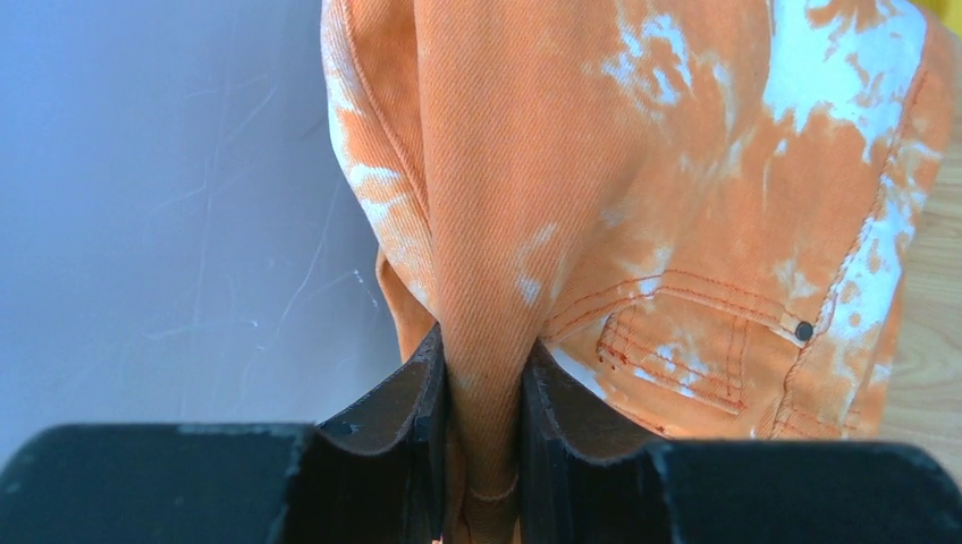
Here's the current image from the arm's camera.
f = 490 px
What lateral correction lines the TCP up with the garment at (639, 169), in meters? Right by 0.049 meters
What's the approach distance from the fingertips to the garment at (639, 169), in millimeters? Approximately 46 millimeters
